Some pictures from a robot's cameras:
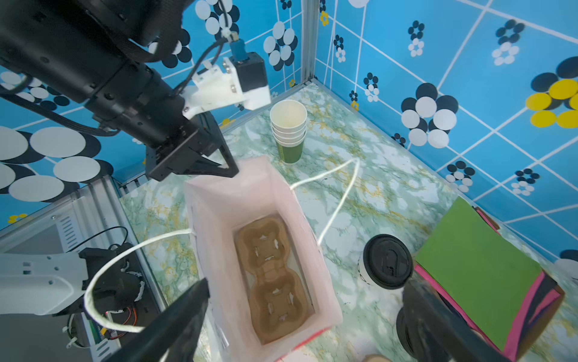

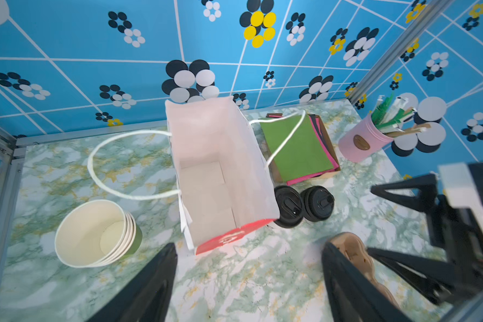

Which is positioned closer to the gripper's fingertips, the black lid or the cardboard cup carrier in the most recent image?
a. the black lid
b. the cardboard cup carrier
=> a
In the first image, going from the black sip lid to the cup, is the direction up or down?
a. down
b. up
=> b
